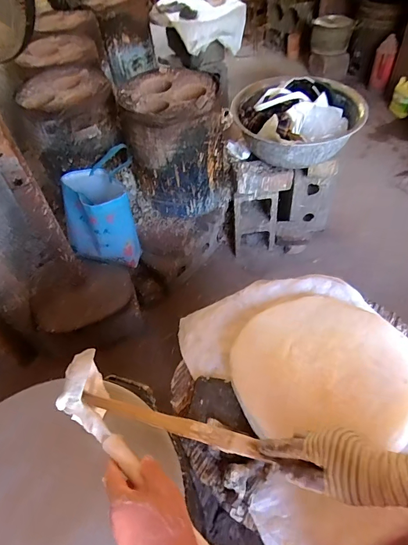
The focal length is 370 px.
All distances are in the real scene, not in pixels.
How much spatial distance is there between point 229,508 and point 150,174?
1.163 meters

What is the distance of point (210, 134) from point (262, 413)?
1.000 metres

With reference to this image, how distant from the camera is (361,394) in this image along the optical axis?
29.55 inches

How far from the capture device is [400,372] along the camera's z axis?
77.5cm

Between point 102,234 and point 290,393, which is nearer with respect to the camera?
point 290,393

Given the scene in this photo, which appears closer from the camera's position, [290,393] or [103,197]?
[290,393]

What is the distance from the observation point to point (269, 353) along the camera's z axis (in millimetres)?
799

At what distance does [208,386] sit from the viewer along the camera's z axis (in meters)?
0.796

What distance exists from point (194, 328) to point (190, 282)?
0.930 m

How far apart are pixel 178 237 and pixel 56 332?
63.6 centimetres

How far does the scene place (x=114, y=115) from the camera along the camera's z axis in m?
1.455

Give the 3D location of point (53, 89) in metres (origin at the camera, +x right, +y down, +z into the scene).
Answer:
(-0.611, -0.741, 1.483)

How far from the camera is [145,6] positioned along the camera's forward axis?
7.746 ft

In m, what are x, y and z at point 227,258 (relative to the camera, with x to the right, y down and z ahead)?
(0.124, -0.072, 1.921)

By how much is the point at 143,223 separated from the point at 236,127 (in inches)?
21.97

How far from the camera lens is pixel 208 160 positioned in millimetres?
1423

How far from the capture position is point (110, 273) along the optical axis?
156.9 centimetres

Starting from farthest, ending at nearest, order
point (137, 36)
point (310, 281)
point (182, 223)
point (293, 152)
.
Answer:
point (137, 36) > point (182, 223) > point (293, 152) > point (310, 281)

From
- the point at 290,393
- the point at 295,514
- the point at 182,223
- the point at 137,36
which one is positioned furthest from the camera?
the point at 137,36

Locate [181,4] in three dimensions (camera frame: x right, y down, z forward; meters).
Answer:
(-0.147, -1.711, 2.340)

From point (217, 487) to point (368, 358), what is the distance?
0.417 m

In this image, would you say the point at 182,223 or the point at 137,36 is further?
the point at 137,36

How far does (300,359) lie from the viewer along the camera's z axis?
0.804 meters
